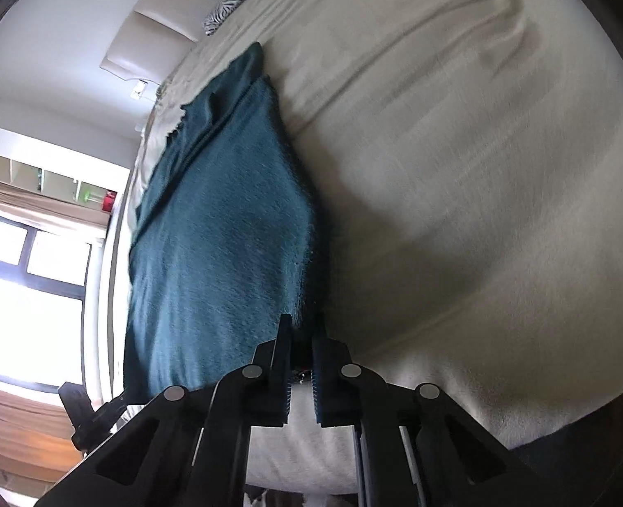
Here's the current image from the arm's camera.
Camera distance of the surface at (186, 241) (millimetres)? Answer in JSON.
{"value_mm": 288}

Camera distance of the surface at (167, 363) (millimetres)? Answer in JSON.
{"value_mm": 261}

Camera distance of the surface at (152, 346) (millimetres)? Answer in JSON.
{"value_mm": 302}

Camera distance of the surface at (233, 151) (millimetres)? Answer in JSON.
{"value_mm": 269}

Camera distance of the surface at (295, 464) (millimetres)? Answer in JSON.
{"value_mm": 136}

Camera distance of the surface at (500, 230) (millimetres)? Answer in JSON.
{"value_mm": 93}

